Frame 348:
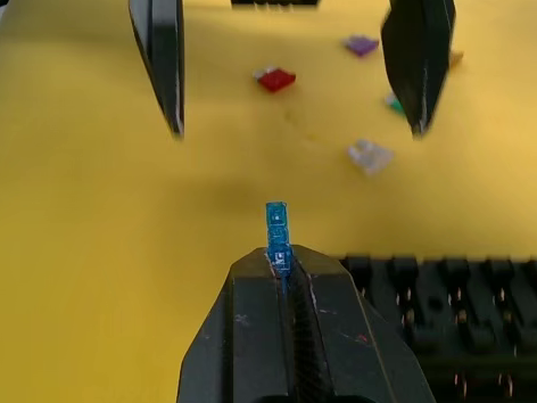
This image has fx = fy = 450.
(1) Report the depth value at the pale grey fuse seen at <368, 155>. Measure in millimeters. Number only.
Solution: 211
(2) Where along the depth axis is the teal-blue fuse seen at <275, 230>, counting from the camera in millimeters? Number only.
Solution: 102
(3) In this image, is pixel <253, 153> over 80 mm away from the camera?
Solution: Yes
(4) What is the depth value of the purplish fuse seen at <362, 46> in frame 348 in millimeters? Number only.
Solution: 268
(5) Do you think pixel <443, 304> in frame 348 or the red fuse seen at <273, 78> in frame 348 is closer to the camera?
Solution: pixel <443, 304> in frame 348
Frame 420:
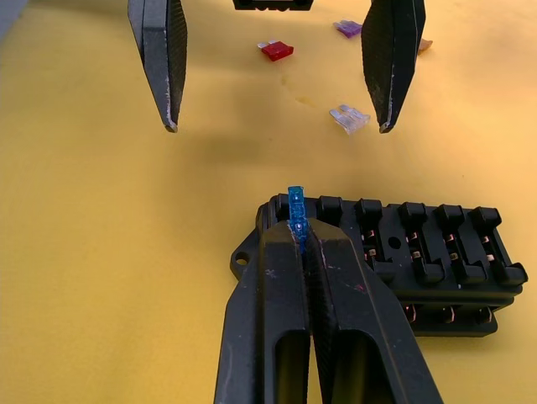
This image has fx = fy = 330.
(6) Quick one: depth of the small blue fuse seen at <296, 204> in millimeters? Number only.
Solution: 105
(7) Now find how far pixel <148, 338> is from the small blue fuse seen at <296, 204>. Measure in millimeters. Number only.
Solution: 65
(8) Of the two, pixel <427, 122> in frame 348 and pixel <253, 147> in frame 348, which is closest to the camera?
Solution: pixel <427, 122> in frame 348
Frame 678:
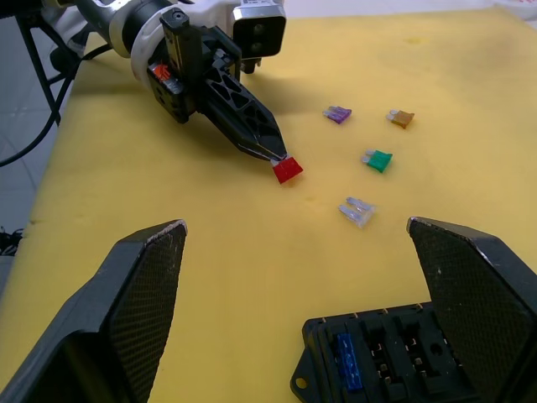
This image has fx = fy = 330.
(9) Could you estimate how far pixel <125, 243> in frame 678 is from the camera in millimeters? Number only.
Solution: 75
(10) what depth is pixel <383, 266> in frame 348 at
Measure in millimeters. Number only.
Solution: 149
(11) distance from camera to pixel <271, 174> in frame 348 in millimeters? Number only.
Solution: 196
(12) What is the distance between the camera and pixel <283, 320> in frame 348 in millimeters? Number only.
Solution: 68
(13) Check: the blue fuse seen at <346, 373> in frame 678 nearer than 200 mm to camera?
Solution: Yes
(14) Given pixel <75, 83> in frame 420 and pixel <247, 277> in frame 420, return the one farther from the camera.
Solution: pixel <75, 83> in frame 420
